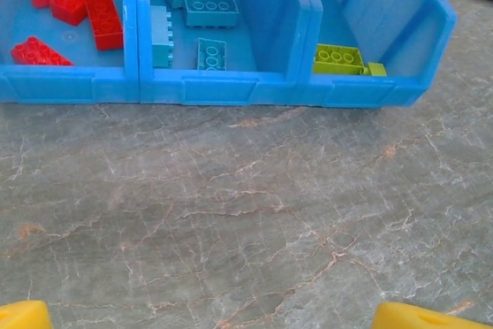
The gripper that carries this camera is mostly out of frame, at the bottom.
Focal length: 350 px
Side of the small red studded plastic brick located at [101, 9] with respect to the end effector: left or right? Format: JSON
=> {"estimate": "left"}
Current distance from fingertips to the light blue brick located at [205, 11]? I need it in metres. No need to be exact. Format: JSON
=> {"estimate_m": 0.42}
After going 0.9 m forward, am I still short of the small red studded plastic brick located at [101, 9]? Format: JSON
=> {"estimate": false}
